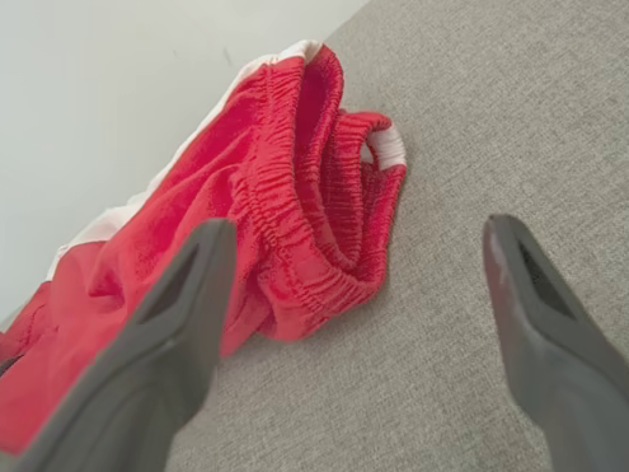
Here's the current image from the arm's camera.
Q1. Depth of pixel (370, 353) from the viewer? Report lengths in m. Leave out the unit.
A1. 0.213

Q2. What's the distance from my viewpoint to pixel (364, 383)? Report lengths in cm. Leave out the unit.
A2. 20.9

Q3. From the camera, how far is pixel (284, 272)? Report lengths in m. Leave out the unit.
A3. 0.211

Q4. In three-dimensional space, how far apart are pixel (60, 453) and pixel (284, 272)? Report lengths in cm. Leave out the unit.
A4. 14.1

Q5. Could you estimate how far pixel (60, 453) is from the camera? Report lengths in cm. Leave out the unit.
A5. 7.2

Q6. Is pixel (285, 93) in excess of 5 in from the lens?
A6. yep

